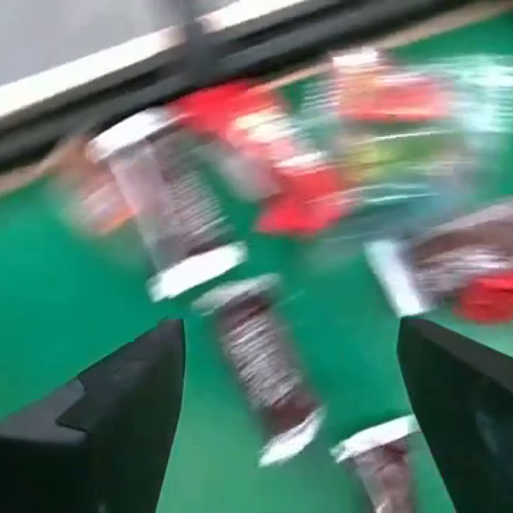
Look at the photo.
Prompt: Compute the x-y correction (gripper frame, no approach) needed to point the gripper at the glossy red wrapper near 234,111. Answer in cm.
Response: left 2.0cm, then up 4.5cm

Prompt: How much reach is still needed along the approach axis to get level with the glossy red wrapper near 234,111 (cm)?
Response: about 9.7cm

